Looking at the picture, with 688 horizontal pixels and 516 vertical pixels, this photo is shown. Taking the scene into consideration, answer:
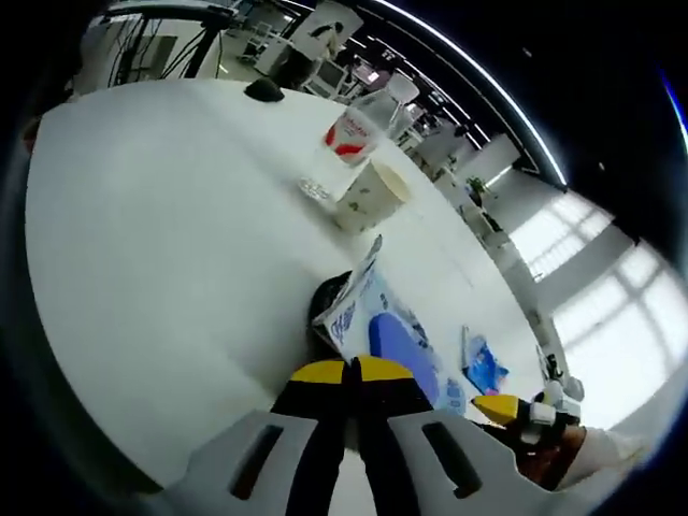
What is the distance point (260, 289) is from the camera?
0.16 metres

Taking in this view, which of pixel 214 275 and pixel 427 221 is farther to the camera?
pixel 427 221

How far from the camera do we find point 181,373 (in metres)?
0.09

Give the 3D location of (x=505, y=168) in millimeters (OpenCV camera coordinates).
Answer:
(4106, -2360, 4718)

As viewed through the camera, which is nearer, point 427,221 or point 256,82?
point 256,82

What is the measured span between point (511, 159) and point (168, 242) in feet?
22.01

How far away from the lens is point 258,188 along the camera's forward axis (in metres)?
0.22

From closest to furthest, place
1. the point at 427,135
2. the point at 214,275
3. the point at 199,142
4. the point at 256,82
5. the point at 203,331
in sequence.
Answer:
the point at 203,331, the point at 214,275, the point at 199,142, the point at 256,82, the point at 427,135

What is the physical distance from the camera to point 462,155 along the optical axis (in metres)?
5.01

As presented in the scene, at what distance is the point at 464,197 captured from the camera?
3.00m

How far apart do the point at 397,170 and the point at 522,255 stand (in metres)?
3.78

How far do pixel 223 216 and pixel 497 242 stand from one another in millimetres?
3471

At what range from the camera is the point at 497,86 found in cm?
242.1

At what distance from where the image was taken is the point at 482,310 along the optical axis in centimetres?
47.8

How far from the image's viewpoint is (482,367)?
305 millimetres

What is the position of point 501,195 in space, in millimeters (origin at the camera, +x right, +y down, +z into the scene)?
(4044, -1664, 5028)

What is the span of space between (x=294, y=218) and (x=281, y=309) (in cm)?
10.3

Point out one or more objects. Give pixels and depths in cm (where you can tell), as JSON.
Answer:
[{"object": "paper cup", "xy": [371, 196], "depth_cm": 23.1}, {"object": "white table", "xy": [161, 258], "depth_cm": 11.6}, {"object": "blue oval lid", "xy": [392, 338]}, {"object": "blue tissue pack", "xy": [484, 367], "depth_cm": 30.8}, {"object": "red label", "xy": [355, 134], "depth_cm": 21.0}]
